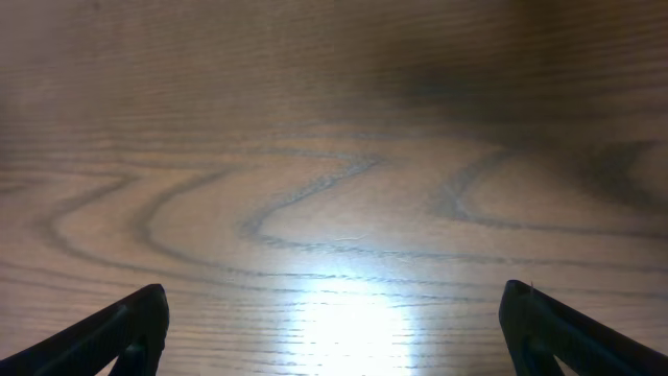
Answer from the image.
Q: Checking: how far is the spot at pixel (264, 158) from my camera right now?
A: approximately 0.246 metres
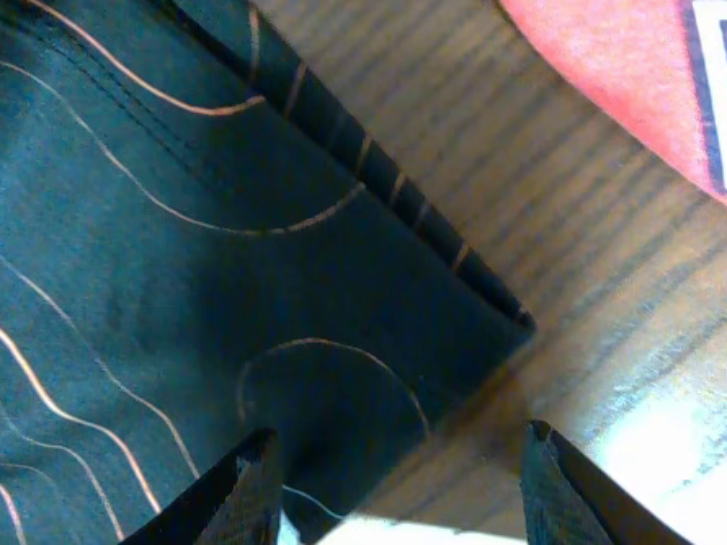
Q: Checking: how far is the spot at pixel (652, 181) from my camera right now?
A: approximately 0.087 metres
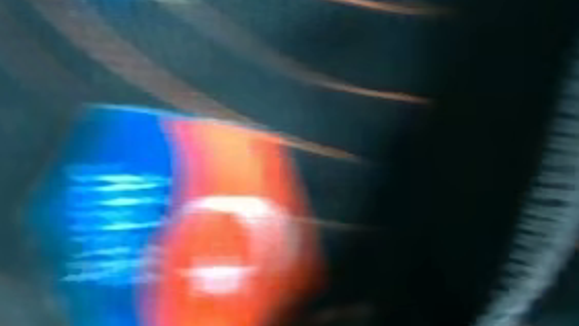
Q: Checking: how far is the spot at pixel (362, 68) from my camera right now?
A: approximately 0.100 metres
